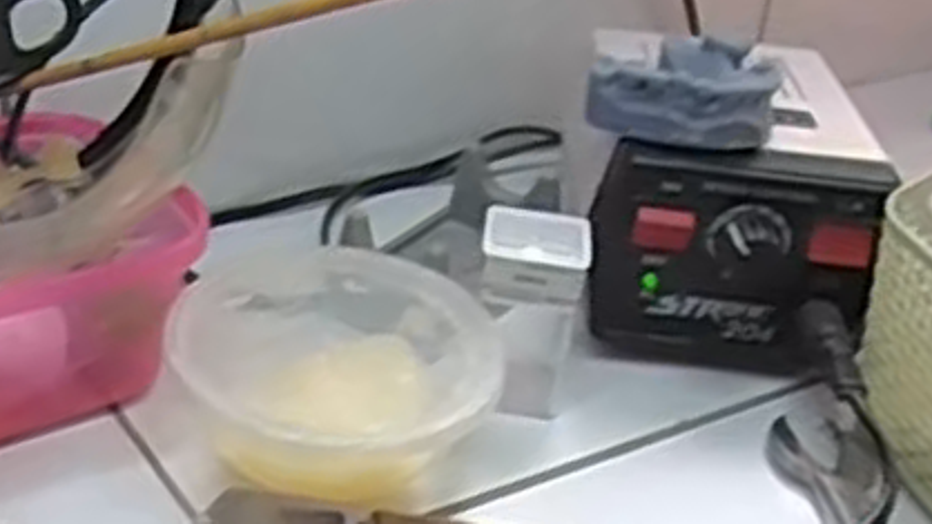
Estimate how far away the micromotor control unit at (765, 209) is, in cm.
53.3
